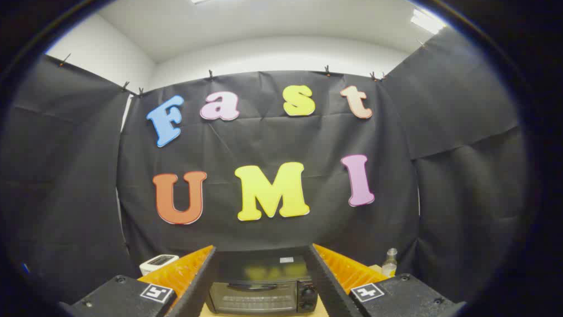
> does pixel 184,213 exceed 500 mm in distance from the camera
Yes.
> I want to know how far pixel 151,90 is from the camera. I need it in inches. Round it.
37
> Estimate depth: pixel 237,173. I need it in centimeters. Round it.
85
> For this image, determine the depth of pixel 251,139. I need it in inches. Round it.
36
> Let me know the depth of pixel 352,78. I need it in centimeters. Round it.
112
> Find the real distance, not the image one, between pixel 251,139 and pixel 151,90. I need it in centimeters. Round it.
91
